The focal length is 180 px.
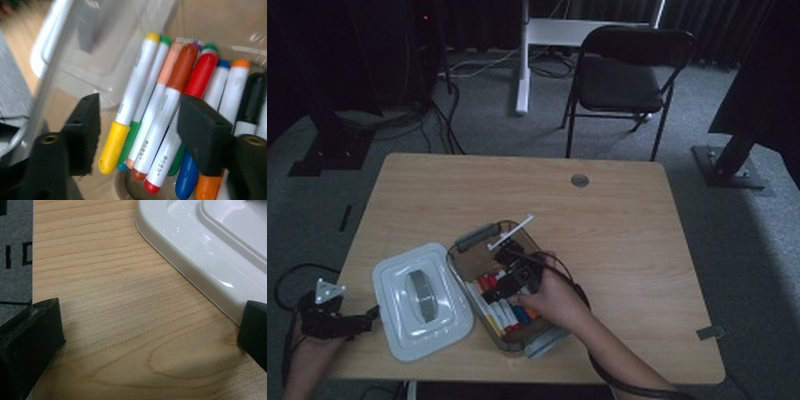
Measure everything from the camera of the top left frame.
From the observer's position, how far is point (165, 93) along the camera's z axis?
17.9 cm

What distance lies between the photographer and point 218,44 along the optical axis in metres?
0.20

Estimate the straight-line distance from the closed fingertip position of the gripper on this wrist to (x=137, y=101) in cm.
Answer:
6.8

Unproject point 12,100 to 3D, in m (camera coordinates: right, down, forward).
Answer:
(-0.770, 0.003, 1.095)

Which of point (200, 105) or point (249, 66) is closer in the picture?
point (200, 105)

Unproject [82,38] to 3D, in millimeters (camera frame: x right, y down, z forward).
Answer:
(-65, -77, 223)

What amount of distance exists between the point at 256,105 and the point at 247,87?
18mm

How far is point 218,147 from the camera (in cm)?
7.5

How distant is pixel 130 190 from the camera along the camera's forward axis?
0.649 ft

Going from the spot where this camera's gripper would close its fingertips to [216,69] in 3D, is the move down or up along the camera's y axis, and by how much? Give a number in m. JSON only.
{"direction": "up", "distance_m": 0.035}

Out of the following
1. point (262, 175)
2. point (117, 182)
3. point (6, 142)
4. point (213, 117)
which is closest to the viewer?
point (262, 175)

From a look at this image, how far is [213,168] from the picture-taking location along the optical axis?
7.8 cm

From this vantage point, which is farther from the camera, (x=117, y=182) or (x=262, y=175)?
(x=117, y=182)

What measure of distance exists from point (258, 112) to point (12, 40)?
351mm

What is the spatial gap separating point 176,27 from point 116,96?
0.11 metres

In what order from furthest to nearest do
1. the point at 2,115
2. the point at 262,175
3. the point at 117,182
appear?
the point at 2,115
the point at 117,182
the point at 262,175

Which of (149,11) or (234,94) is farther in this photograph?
(149,11)

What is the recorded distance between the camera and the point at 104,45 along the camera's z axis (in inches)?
8.92

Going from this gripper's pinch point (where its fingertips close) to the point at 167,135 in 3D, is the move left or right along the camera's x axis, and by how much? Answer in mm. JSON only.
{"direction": "right", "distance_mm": 29}

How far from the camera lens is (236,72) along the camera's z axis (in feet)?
0.56

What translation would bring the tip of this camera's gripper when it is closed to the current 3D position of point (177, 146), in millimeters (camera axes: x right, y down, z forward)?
(38, 36, 54)

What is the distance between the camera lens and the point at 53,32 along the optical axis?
10.16 inches

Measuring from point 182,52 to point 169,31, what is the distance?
4.9 cm

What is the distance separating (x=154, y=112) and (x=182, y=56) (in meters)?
0.06

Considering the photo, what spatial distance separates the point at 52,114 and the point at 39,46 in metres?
0.10

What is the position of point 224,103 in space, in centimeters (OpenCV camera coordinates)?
(8.2, 0.3, 16.9)

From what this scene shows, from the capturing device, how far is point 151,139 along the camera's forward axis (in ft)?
0.56
